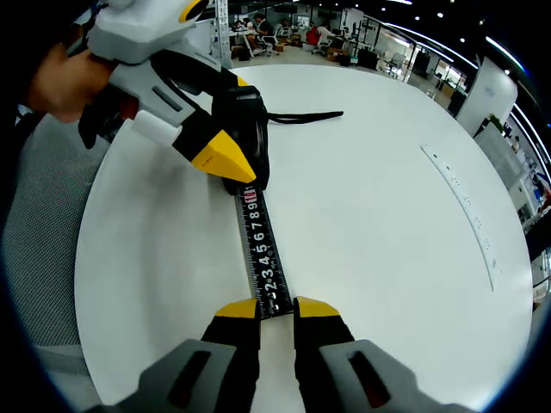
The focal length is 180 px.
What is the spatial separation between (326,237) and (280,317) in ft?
0.249

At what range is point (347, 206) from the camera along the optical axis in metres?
0.168

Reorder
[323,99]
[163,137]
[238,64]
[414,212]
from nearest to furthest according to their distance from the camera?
1. [163,137]
2. [414,212]
3. [323,99]
4. [238,64]

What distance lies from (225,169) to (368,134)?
0.744 ft

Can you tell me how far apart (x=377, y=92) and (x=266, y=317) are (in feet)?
1.771

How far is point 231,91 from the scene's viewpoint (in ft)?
0.395

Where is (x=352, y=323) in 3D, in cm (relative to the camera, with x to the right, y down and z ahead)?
(5.8, 8.5, 11.5)

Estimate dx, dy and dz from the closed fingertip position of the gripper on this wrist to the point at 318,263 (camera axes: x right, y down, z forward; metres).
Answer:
(0.028, -0.022, 0.014)

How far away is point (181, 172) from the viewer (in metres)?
0.184

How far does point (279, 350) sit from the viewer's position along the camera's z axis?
105 mm

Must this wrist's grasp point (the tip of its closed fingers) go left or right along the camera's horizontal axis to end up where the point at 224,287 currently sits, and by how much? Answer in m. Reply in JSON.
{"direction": "left", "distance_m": 0.045}

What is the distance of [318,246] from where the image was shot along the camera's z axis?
0.147 meters

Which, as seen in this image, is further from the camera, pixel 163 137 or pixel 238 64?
pixel 238 64

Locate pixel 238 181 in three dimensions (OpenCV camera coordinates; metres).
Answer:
(-0.035, -0.028, 0.156)

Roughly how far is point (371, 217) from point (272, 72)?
43.2cm

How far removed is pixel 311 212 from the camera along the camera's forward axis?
16.2 centimetres

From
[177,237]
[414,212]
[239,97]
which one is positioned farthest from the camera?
[414,212]

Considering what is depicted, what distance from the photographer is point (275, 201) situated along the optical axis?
167 mm

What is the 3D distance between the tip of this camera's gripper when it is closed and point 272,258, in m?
0.031

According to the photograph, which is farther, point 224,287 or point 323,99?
point 323,99

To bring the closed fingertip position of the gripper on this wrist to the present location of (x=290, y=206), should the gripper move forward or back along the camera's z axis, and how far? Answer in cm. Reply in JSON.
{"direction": "forward", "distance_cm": 4.0}

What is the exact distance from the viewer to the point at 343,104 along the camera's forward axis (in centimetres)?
28.1

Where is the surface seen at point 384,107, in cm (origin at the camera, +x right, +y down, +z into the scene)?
(23.3, -23.2, 30.1)

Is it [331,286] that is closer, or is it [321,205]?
[331,286]

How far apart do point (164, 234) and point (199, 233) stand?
3.7cm

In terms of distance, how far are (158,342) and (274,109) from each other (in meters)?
0.325

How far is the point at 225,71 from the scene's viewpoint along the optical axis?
0.136 meters
